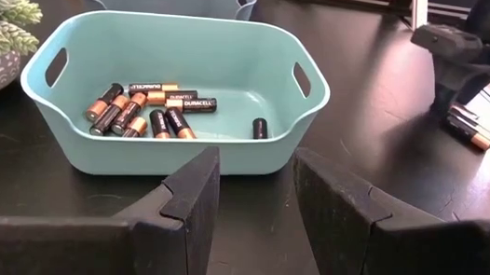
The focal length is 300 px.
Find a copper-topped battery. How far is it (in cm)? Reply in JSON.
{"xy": [113, 92], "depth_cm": 31.8}
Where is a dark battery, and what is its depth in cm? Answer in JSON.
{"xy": [138, 102], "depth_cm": 31.1}
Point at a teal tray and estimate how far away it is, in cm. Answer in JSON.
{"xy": [229, 59], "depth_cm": 33.4}
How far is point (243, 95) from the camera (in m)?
0.351
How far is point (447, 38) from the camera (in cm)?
29.3
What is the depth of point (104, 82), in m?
0.333
